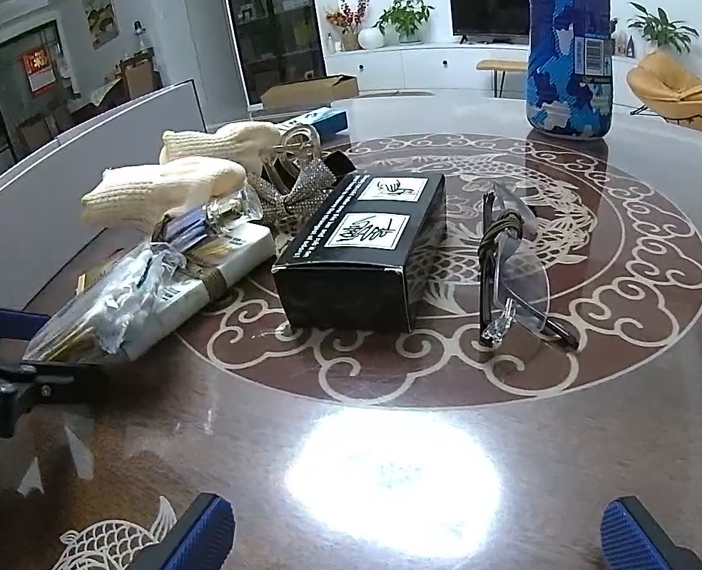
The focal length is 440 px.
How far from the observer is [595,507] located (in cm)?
11.1

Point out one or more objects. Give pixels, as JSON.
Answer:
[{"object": "gloves", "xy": [165, 190]}, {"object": "black box", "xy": [364, 247]}, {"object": "swab bag", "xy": [108, 311]}, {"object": "tall blue patterned canister", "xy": [568, 18]}]

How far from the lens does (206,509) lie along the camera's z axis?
10.1 centimetres

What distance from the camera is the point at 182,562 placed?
7.9 centimetres

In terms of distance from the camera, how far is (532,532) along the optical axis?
0.112m

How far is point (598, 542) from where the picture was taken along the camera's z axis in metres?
0.101

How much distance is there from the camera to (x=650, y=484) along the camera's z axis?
0.365 feet

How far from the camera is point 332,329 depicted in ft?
0.675

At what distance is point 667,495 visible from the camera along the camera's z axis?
0.347 ft
